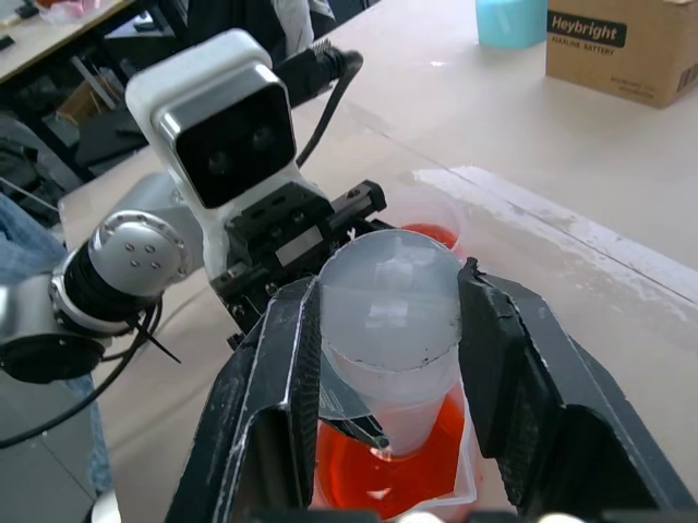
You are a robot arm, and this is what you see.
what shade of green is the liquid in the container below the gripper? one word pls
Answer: Red-orange
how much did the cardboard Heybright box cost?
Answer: Can't tell the box's cost from the photo.
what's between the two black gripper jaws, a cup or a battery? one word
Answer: Cup
Hey, which is nearer the camera, the spot near column 392, row 326 or point column 636, row 104?
Answer: the spot near column 392, row 326
nearer the camera? point column 584, row 215 or point column 542, row 463
Answer: point column 542, row 463
